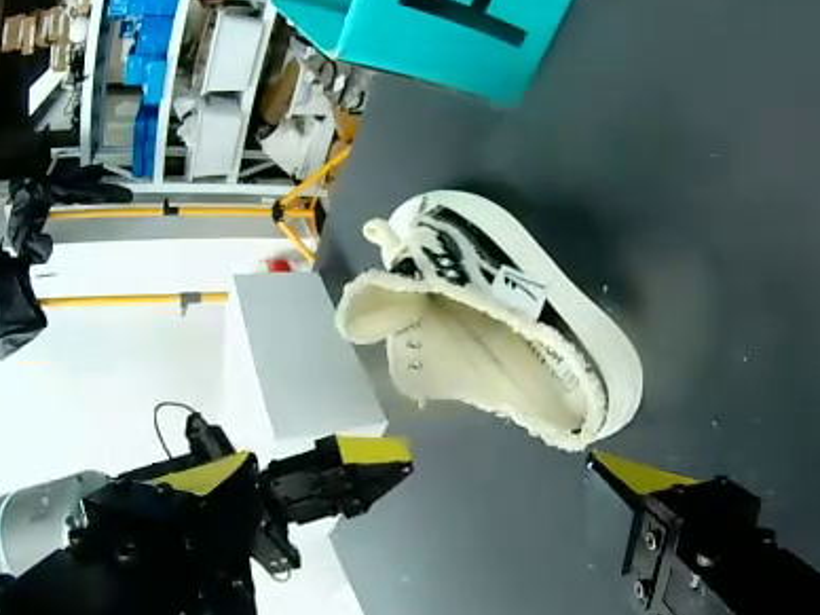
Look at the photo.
(1) the shoe seen at 487,334 how wide
Measure in millimeters.
Solution: 124mm
(2) How far away from the viewer does the shoe seen at 487,334 sit? Measure in millimeters.
Solution: 297mm
